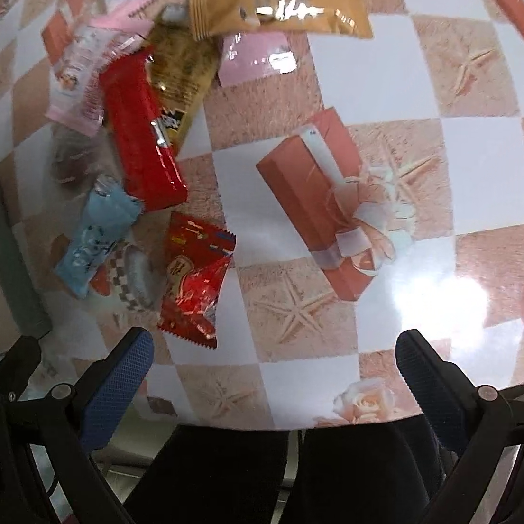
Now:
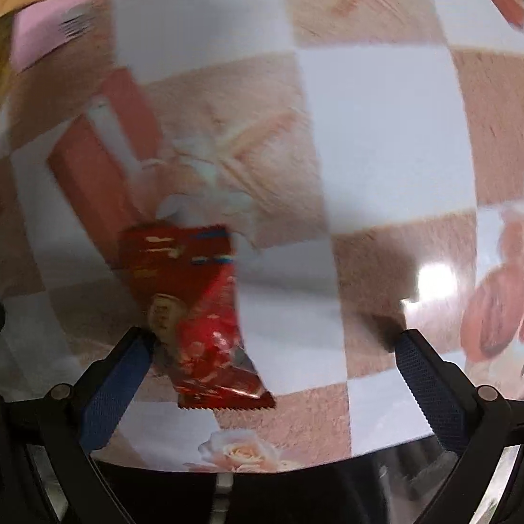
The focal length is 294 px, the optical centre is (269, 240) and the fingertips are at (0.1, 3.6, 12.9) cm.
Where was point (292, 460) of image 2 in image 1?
[401, 408]
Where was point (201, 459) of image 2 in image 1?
[332, 411]
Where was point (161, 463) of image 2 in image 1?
[291, 420]
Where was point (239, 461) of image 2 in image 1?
[363, 410]
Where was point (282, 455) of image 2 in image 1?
[396, 402]
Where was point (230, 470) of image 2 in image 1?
[351, 421]
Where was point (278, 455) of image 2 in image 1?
[393, 402]
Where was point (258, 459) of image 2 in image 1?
[377, 407]
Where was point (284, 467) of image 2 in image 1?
[394, 415]
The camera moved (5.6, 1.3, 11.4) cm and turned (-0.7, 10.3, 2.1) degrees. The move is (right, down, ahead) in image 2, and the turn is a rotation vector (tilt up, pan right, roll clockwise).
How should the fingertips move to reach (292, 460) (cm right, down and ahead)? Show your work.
In image 1: (401, 408)
Lens distortion: too large to triangulate
Depth ≈ 13.9 cm
Right of the camera ≈ 1.4 cm
Down from the camera ≈ 13.2 cm
Offset = (right, down, depth) - fingertips = (1.4, 13.2, 13.9) - (0.1, 3.6, 12.9) = (1.3, 9.6, 1.0) cm
Between the fingers? no
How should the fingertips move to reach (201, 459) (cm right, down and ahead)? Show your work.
In image 1: (332, 411)
Lens distortion: too large to triangulate
Depth ≈ 13.6 cm
Right of the camera ≈ -4.1 cm
Down from the camera ≈ 13.2 cm
Offset = (right, down, depth) - fingertips = (-4.1, 13.2, 13.6) - (0.1, 3.6, 12.9) = (-4.2, 9.6, 0.7) cm
Between the fingers? no
